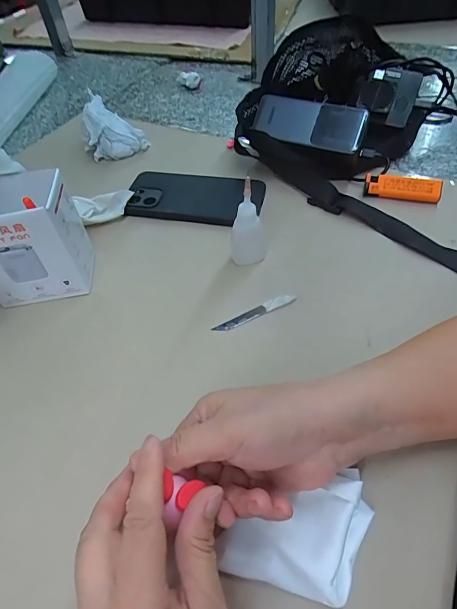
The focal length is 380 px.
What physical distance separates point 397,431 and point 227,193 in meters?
0.313

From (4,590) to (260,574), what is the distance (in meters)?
0.153

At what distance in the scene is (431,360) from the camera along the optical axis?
0.240 m

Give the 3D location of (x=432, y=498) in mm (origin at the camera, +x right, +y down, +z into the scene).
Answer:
(131, 125, 244)

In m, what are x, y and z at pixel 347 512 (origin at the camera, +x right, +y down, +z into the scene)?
(0.069, 0.122, 0.222)

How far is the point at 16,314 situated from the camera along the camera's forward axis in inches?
14.33

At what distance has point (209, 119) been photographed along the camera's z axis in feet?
1.966

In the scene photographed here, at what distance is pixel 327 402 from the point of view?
208 millimetres

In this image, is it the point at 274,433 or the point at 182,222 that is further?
the point at 182,222

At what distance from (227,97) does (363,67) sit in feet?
0.856

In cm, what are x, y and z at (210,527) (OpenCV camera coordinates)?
(-0.9, 10.9, 18.5)

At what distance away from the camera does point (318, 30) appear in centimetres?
45.1

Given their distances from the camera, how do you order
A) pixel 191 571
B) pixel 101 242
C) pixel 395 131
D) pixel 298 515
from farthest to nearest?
pixel 395 131 → pixel 101 242 → pixel 298 515 → pixel 191 571

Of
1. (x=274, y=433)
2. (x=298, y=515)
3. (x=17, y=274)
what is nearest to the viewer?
(x=274, y=433)

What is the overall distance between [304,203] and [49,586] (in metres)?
0.405

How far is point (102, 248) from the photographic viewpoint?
16.39 inches

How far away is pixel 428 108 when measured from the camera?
0.480 m

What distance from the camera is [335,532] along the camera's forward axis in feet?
0.712

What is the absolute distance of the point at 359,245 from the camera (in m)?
0.385

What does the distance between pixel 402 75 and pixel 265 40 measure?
261 mm

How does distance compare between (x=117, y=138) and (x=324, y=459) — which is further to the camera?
(x=117, y=138)

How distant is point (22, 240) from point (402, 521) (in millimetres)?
347
